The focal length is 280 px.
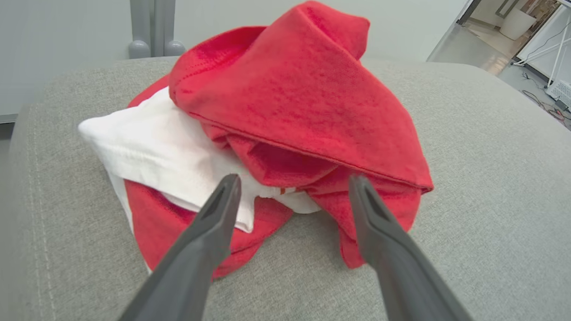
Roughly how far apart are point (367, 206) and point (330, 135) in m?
0.06

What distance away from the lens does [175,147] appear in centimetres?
16.3

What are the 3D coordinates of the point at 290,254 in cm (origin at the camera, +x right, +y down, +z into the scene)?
(0.4, 6.8, 19.7)

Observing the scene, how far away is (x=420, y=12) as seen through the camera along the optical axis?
86.2 cm

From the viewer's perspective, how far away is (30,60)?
473 mm

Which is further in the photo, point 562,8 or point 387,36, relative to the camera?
point 562,8

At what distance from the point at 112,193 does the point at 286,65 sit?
0.16 m

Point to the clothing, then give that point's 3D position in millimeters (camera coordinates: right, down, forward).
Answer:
(296, 95), at (5, -32, 135)

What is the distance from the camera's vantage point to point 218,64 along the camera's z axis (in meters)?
0.17

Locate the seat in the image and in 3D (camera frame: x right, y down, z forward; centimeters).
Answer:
(485, 183), at (24.9, 2.8, 33.7)

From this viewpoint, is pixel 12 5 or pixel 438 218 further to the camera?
pixel 12 5

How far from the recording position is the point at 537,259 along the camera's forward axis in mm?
279

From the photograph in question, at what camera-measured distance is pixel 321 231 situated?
8.52 inches

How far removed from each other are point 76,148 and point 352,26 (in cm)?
22.7

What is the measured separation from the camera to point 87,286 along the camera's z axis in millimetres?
164

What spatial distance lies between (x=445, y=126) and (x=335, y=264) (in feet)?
1.03

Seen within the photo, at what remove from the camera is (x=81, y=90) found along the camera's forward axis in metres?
0.26

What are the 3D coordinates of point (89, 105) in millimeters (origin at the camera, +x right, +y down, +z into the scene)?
(-181, -50, 247)

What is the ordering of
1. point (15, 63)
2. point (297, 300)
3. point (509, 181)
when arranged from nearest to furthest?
point (297, 300)
point (509, 181)
point (15, 63)
